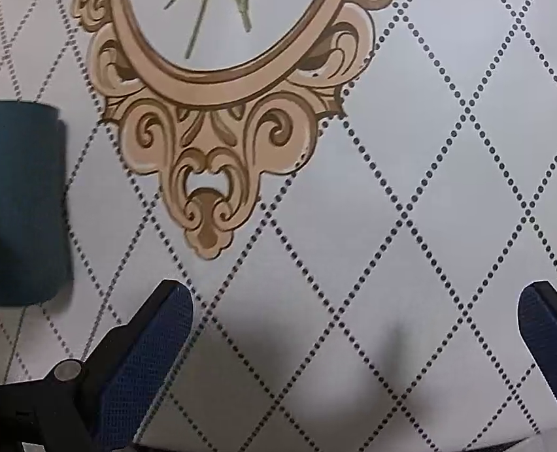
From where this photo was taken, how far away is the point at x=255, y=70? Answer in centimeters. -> 20.1 cm
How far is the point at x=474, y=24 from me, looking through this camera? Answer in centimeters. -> 17.9 cm
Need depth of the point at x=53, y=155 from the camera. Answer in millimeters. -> 197 mm
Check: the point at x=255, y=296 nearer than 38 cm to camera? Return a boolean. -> True
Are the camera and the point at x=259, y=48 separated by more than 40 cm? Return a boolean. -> False
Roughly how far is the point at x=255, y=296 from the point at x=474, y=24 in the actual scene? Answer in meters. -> 0.190 m
